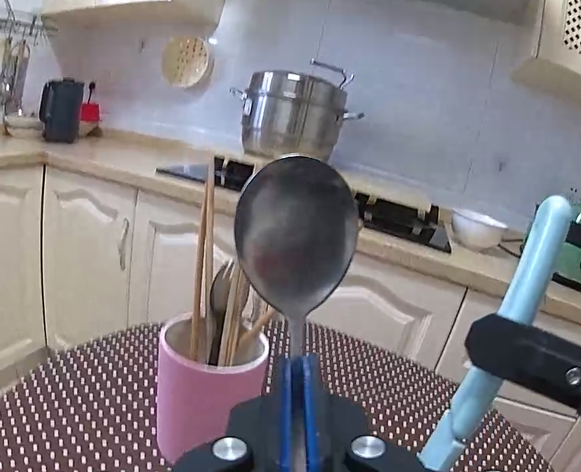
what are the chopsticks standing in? The chopsticks are standing in a pink cup on the table.
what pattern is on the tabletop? It's dark brown with rows of small pale dots or dashes.
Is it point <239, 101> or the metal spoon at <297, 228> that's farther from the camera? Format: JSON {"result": "point <239, 101>"}
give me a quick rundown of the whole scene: This is a kitchen with pale cabinets along a counter and a big steel pot on the stove. In front is a table with a cup of utensils, and a large metal spoon is held upright close to the camera. A light blue rod-like piece with a black part is at the right edge.
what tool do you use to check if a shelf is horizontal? a spirit level
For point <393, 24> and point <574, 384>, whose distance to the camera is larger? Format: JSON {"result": "point <393, 24>"}
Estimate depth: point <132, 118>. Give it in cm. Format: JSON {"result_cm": 160.4}
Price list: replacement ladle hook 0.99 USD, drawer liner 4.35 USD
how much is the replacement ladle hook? The replacement ladle hook costs 0.99 USD.
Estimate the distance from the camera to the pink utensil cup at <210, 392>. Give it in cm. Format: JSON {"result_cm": 25.2}
